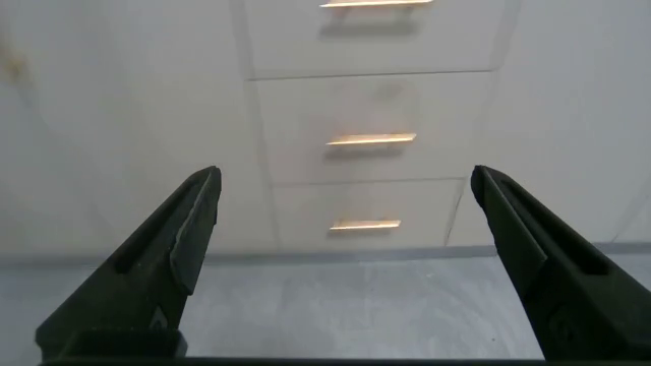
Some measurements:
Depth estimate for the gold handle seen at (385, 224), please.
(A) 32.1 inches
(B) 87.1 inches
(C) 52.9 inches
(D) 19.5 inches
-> A
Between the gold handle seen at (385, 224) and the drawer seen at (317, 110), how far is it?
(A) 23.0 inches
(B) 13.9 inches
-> B
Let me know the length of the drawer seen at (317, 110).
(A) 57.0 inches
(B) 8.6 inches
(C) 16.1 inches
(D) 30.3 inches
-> C
